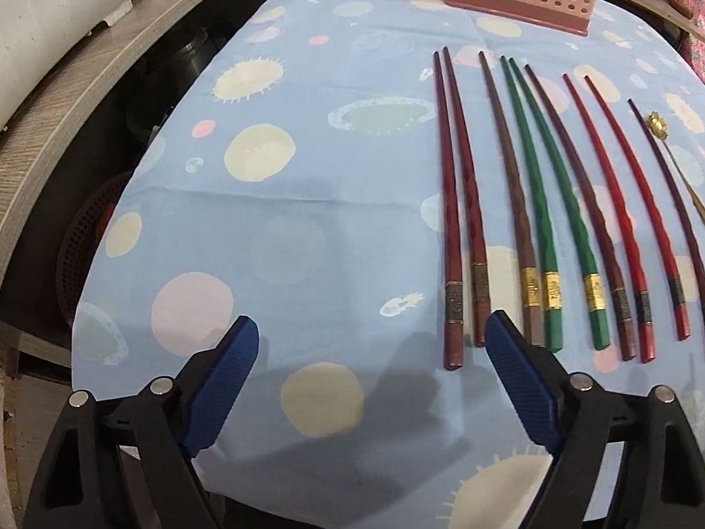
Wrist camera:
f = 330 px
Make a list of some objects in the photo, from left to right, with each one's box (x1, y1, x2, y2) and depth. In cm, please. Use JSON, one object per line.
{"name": "stainless steel pot", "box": [147, 25, 218, 107], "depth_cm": 42.2}
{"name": "brown wooden chopstick", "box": [433, 52, 464, 371], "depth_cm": 13.8}
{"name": "brown wooden chopstick", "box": [443, 47, 491, 347], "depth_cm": 14.3}
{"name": "brown wooden chopstick", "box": [479, 52, 545, 347], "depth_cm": 13.9}
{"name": "green chopstick", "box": [501, 57, 563, 352], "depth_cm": 13.9}
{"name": "green chopstick", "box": [505, 58, 610, 350], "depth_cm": 13.7}

